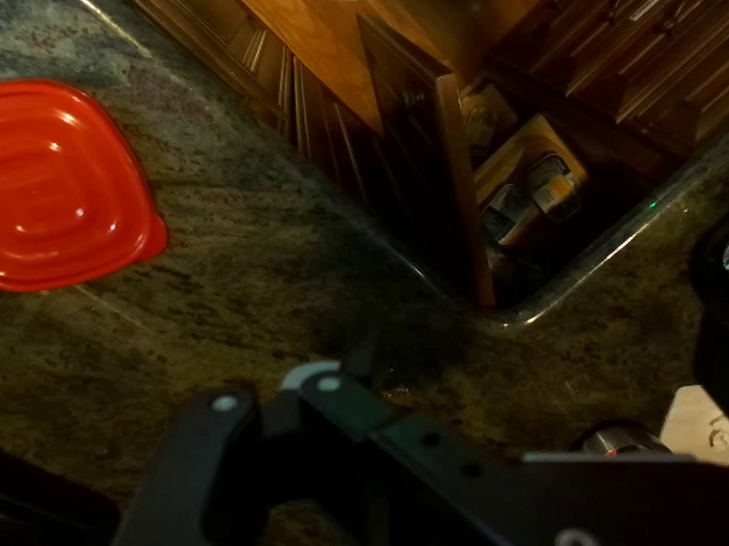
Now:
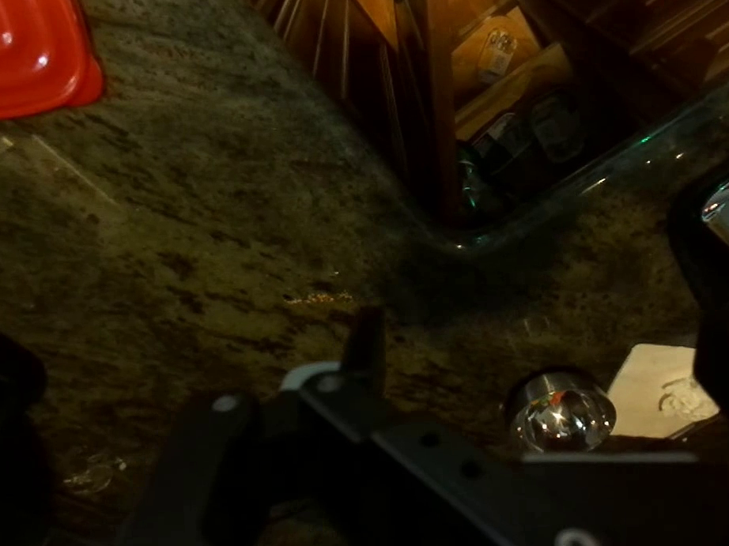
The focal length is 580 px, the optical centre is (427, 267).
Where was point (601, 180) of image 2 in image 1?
[622, 244]
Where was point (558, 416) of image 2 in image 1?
hidden
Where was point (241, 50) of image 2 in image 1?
[289, 187]
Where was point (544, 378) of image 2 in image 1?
[598, 435]
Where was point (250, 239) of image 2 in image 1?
[308, 353]
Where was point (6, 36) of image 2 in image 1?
[79, 211]
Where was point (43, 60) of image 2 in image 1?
[113, 226]
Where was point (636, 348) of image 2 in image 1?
[679, 391]
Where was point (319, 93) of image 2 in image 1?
[361, 212]
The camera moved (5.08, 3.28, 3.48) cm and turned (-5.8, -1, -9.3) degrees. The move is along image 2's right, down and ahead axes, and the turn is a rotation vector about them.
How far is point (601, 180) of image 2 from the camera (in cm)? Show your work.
Match in image 1: (622, 244)
Lens distortion: small
With the camera's turn undone = (622, 244) rotated by (5.8, 1, 9.3) degrees = (641, 218)
Shift in x = 641 − 601 = 40 px
Pixels from centre = 641 − 427 = 214 px
Depth = (focal length × move right − pixels from centre × move ahead) / shift = (580 × 5.08 − 214 × 3.48) / 40 = (2946.4 − 744.72) / 40 = 2201.68 / 40 = 55.0 cm
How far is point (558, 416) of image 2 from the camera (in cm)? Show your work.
Match in image 1: hidden, so can't triangulate
Depth ≈ 67.7 cm
